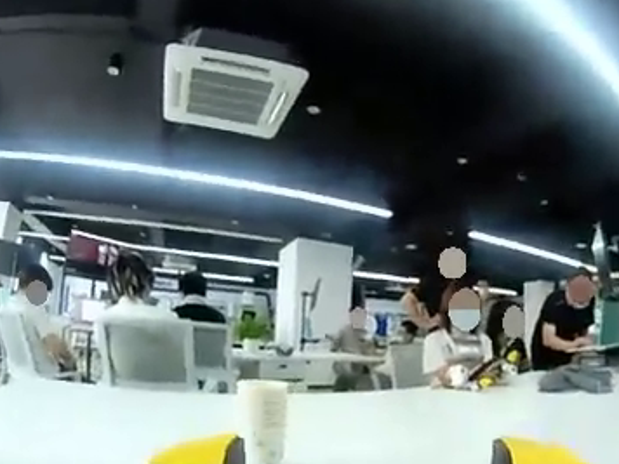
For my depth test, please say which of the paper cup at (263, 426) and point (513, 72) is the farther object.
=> Point (513, 72).
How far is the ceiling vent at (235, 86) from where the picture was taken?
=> 7.7 feet.
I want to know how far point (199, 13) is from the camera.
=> 6.5 feet.
